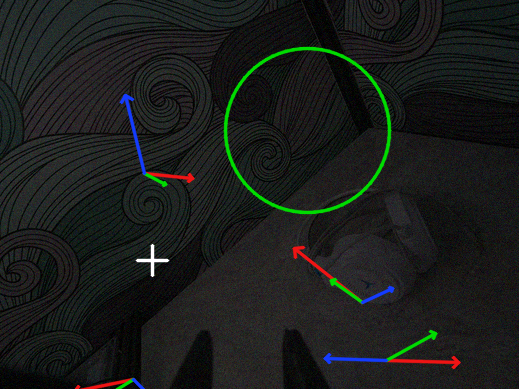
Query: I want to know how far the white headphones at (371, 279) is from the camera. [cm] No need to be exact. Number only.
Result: 35
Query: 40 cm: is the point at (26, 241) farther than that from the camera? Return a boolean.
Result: True
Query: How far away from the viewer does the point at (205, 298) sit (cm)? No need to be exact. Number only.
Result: 59
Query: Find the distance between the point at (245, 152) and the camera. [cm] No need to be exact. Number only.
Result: 68
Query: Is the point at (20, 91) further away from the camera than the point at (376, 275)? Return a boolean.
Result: True
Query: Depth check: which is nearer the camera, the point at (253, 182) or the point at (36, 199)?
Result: point at (36, 199)
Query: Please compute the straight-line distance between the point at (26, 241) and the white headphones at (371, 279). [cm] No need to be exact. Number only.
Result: 65
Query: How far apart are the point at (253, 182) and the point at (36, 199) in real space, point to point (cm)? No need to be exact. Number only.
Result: 47
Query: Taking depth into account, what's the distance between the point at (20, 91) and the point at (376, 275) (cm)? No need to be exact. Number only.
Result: 65
